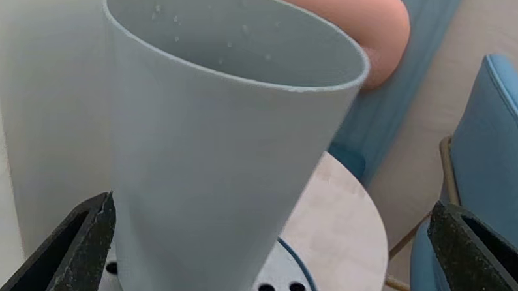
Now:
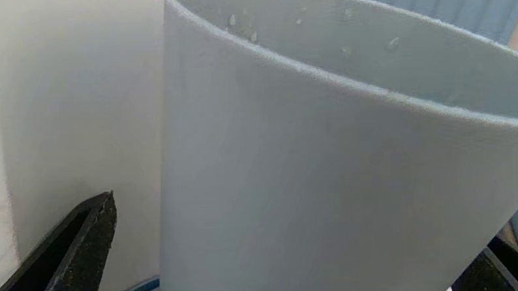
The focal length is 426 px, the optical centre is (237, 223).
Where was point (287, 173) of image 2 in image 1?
[150, 118]
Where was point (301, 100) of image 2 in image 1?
[148, 75]
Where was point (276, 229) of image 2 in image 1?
[151, 154]
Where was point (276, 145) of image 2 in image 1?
[141, 101]
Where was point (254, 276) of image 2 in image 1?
[144, 187]
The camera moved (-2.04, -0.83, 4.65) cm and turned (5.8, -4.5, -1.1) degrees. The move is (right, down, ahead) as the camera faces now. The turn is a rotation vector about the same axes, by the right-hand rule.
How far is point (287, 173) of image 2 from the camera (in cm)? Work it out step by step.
Match in image 1: (150, 118)
Lens distortion: small
With the camera's turn undone = (150, 118) rotated by (-5.8, 4.5, 1.1) degrees = (187, 163)
Parallax in x = 187 - 287 = -100 px
Pixels from centre = 187 - 237 = -50 px
Depth = (focal length * move right - pixels from centre * move ahead) / parallax = (426 * (-2.04) - (-50) * 4.65) / (-100) = (-869.04 - (-232.5)) / (-100) = -636.54 / (-100) = 6.4 cm
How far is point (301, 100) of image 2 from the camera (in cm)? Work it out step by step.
Match in image 1: (148, 75)
Lens distortion: small
With the camera's turn undone = (148, 75) rotated by (-5.8, 4.5, 1.1) degrees = (187, 122)
Parallax in x = 187 - 301 = -114 px
Pixels from centre = 187 - 237 = -50 px
Depth = (focal length * move right - pixels from centre * move ahead) / parallax = (426 * (-2.04) - (-50) * 4.65) / (-114) = (-869.04 - (-232.5)) / (-114) = -636.54 / (-114) = 5.6 cm
